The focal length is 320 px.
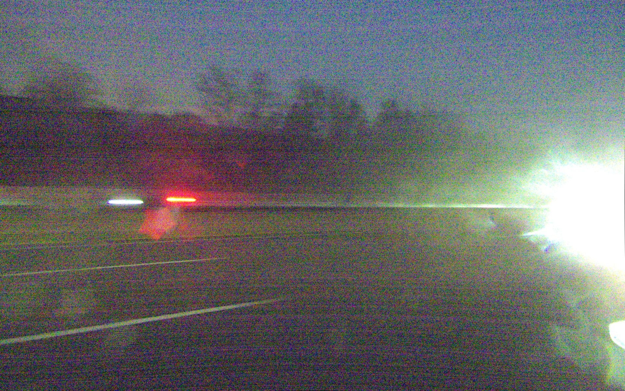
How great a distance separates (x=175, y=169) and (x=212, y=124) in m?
14.8

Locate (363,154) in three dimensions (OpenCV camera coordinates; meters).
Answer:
(8.94, -7.65, 59.31)

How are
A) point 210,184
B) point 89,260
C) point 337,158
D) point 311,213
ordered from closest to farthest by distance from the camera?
point 89,260 < point 311,213 < point 210,184 < point 337,158

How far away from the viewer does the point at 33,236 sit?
33.4 feet

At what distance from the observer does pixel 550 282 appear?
5.98 metres

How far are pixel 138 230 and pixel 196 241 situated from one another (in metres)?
2.83

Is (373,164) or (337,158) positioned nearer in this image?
(337,158)

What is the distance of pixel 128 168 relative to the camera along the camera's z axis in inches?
1365

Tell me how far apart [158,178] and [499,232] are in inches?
1333

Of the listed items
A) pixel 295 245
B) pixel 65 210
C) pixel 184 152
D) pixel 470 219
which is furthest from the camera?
pixel 184 152

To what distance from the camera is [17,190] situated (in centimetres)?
2792

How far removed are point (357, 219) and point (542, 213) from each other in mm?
19501

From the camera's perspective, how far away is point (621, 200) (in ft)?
30.1

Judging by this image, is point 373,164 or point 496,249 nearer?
point 496,249

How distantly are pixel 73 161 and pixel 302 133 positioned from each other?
29972 mm

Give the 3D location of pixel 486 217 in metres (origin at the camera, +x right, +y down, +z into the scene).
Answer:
(12.16, 1.36, 22.69)

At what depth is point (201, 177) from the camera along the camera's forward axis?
38108mm

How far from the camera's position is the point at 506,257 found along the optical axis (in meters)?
8.27

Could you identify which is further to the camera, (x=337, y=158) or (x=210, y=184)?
(x=337, y=158)

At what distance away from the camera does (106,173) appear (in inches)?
1328

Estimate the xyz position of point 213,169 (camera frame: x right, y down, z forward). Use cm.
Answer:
(-1258, -340, 3977)

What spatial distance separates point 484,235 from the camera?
13.6 meters

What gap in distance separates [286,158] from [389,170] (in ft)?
58.7
